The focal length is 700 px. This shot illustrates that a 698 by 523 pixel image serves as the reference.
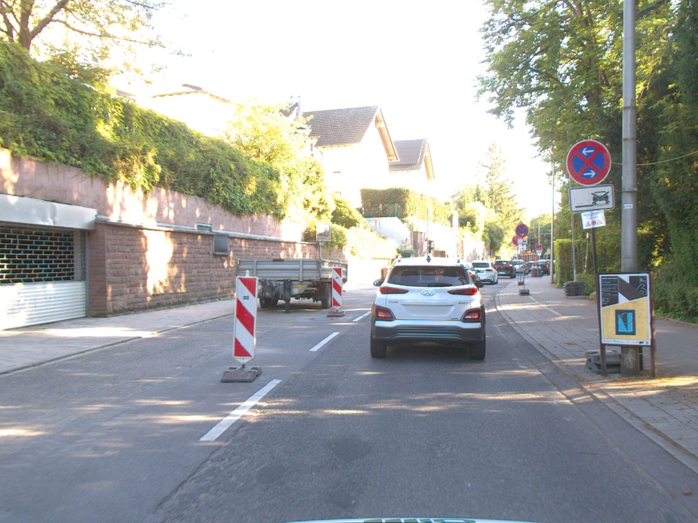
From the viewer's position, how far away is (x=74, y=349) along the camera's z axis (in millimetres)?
11884

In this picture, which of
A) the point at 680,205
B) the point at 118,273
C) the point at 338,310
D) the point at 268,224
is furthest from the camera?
the point at 268,224

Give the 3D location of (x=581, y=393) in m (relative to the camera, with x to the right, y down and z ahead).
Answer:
(2.66, 1.44, 7.96)

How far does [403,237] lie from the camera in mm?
61143

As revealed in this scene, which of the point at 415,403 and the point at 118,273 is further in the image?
the point at 118,273

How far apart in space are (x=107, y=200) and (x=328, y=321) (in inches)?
274

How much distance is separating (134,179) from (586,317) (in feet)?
43.1

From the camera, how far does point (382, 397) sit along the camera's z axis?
310 inches

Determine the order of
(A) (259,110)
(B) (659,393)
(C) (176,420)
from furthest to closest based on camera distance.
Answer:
1. (A) (259,110)
2. (B) (659,393)
3. (C) (176,420)

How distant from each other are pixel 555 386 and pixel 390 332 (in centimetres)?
263

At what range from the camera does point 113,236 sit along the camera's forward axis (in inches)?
723

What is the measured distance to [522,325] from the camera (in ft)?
52.1

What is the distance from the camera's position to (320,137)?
65.9 meters

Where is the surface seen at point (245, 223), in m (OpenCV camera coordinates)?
(-4.47, -1.59, 30.86)

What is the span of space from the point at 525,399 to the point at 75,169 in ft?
45.0

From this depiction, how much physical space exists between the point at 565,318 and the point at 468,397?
9816mm

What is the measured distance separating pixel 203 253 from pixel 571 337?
583 inches

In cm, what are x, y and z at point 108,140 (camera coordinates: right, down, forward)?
(-652, -312, 1942)

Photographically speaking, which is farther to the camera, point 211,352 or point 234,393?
point 211,352

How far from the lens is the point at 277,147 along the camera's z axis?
1481 inches

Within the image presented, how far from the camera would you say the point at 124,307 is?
18.9 metres

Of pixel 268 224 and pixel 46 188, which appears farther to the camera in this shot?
pixel 268 224

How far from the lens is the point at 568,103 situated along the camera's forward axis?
81.0ft
